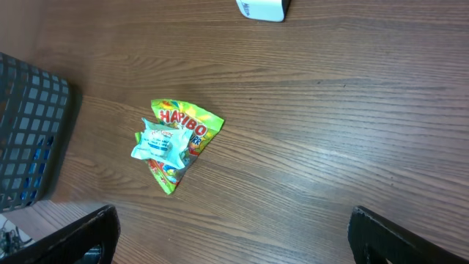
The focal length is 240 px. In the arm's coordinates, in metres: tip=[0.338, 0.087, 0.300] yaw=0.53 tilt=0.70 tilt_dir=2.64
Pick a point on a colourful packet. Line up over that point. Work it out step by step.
Colourful packet: at (179, 114)
Spot straight below the gripper: (311, 180)
Error right in the picture ≈ -0.229 m
Error up in the picture ≈ 0.118 m
Picture right, in the arm's axes = (cos(yaw), sin(yaw)) = (cos(0.53), sin(0.53)) = (0.863, 0.506)
Picture up, in the arm's axes = (-sin(yaw), cos(yaw)) = (-0.506, 0.863)
Move = error right × picture right + error up × picture up = -0.229 × (0.863, 0.506) + 0.118 × (-0.506, 0.863) = (-0.257, -0.014) m
Target = tip + move = (0.338, 0.087) + (-0.257, -0.014) = (0.081, 0.073) m
Length of the move = √((-0.257)² + (-0.014)²) = 0.257 m
Lined up before the move (within 0.02 m)? 0.257 ≥ 0.02, so no
